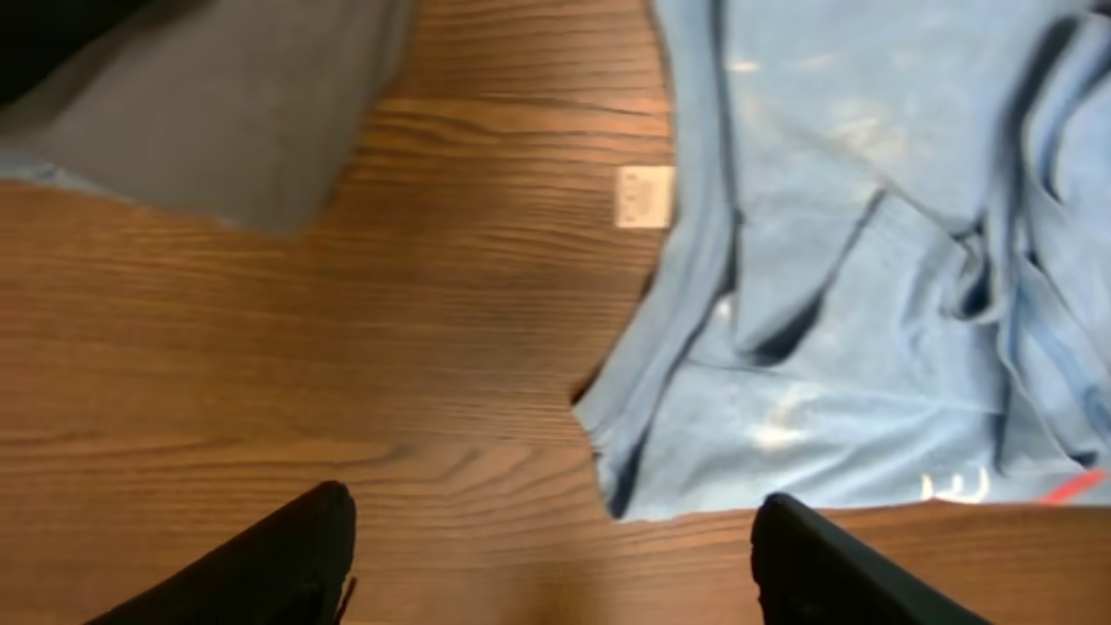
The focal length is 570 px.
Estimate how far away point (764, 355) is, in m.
0.25
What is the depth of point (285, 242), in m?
0.25
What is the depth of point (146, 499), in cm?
29.7
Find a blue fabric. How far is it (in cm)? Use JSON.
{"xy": [858, 363], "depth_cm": 25.5}
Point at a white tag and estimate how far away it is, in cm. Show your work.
Pixel: (646, 183)
Edge pixels: (644, 167), (644, 228)
Size in the image = 228 - 167 = 61 px
Real size ~ 2.5 cm
Distance from the camera = focal length * real size / size in the image = 570 * 2.5 / 61 = 23.4 cm
